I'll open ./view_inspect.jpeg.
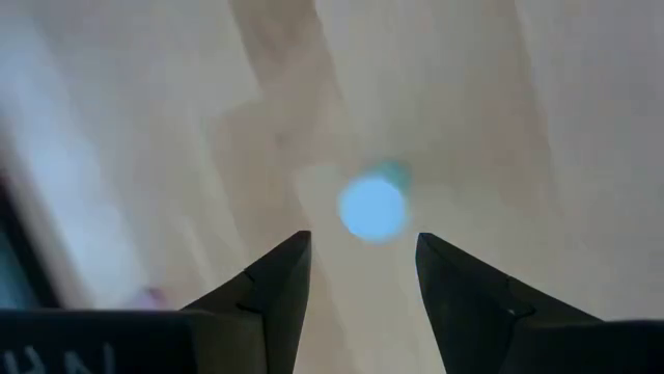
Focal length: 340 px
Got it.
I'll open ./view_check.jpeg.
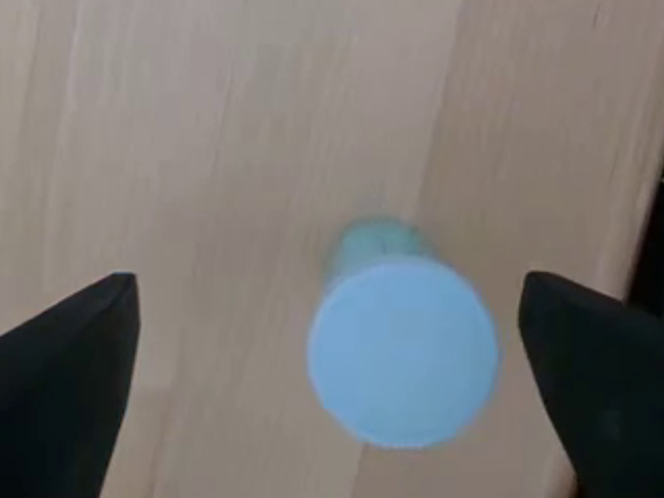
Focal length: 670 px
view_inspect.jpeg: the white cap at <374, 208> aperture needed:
2.8 cm
